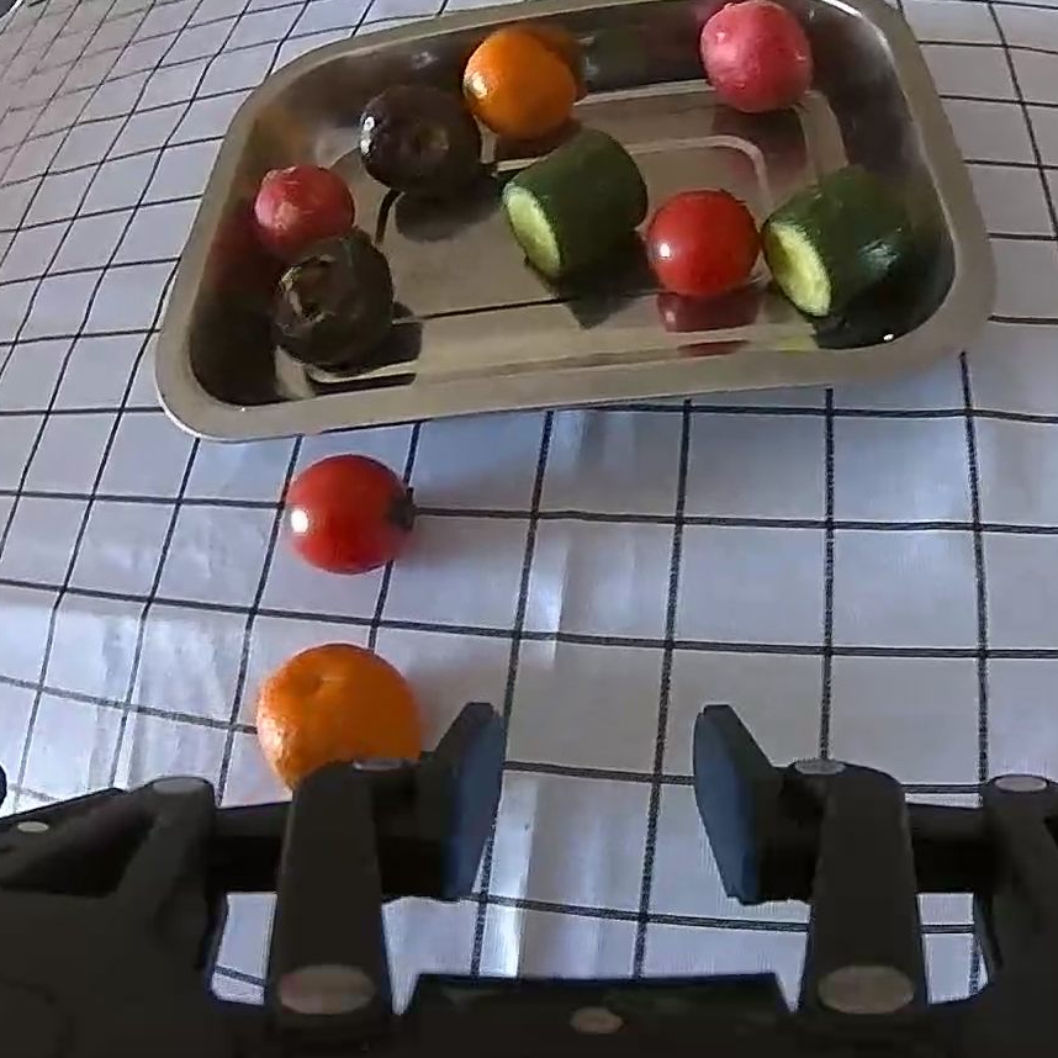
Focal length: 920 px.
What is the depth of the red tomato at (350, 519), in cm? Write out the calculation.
Actual span ~ 3.2 cm
Edge pixels: (350, 455), (350, 574)
Span in pixels = 574 - 455 = 119 px
Depth = focal length * actual span / span in pixels = 920 * 3.2 / 119 = 24.7 cm
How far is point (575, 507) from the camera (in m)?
0.26
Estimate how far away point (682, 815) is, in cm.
22.0
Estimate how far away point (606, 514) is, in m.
0.26
